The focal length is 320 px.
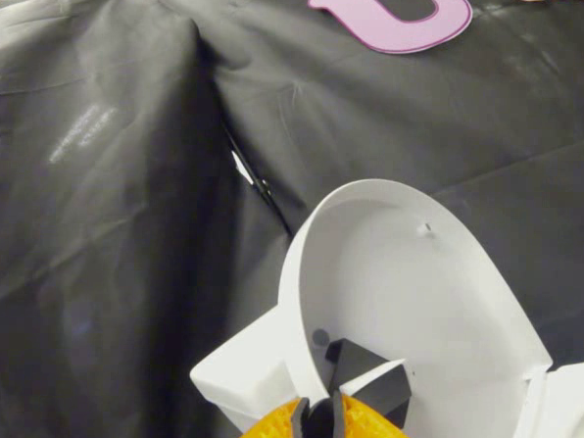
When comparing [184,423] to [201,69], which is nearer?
[184,423]

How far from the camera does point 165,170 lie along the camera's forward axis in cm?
54.3

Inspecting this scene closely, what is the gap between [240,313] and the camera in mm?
558

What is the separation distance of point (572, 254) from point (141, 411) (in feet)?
2.729

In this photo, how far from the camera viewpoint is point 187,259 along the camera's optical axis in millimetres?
525

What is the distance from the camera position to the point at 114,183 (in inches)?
18.63

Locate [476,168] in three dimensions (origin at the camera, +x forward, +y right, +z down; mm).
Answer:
(536, 343, -127)

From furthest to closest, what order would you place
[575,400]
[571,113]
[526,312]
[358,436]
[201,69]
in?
1. [201,69]
2. [526,312]
3. [571,113]
4. [575,400]
5. [358,436]

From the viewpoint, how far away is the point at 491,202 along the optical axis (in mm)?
533

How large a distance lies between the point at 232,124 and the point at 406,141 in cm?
39.1

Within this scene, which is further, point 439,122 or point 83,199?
point 439,122

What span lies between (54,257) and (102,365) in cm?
19.4

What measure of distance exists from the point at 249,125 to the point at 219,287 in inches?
16.41

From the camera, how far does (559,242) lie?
18.64 inches

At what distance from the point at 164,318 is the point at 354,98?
582 mm

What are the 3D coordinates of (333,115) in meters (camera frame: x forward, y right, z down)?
(0.640, 0.080, -0.253)

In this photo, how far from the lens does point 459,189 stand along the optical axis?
1.837ft

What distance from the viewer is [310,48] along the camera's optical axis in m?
0.627

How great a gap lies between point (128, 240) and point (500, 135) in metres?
0.677

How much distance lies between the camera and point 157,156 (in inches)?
21.19

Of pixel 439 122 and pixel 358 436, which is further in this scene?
pixel 439 122

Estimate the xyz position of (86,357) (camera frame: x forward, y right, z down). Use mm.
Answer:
(341, -296, 198)

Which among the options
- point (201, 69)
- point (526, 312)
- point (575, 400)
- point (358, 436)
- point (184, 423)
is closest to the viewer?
point (358, 436)
